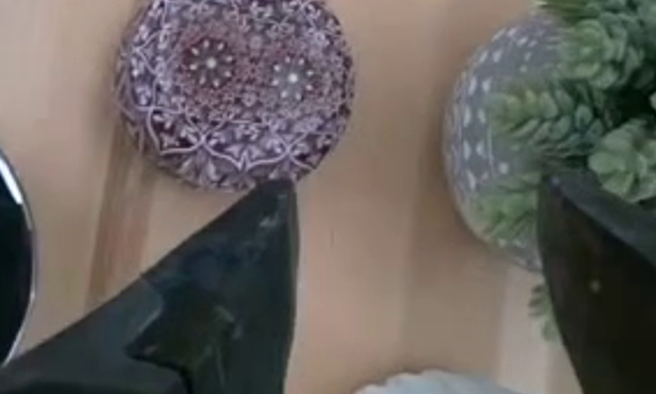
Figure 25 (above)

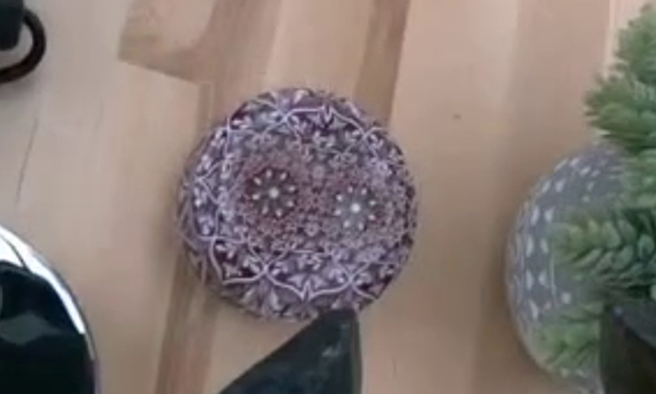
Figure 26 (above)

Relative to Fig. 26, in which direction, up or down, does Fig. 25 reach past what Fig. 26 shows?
Down
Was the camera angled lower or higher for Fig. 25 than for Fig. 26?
Lower
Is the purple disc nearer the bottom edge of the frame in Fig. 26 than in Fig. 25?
Yes
